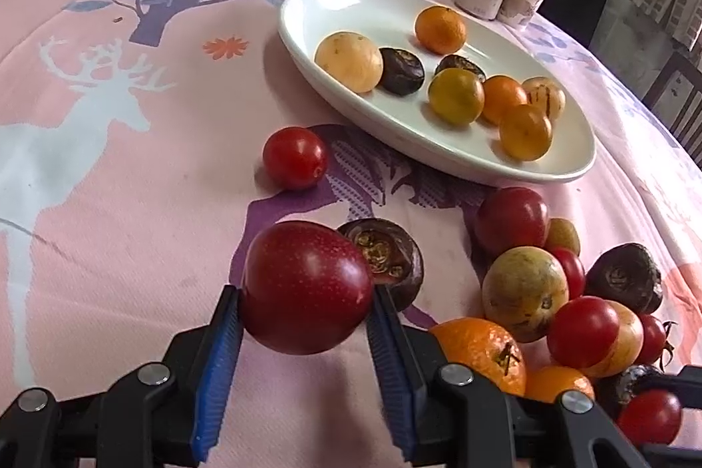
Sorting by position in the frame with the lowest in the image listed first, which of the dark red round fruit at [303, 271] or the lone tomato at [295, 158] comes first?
The dark red round fruit.
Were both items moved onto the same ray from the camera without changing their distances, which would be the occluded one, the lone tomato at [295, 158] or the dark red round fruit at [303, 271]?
The lone tomato.
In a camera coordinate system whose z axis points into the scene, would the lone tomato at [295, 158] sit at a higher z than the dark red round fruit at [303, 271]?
Yes.
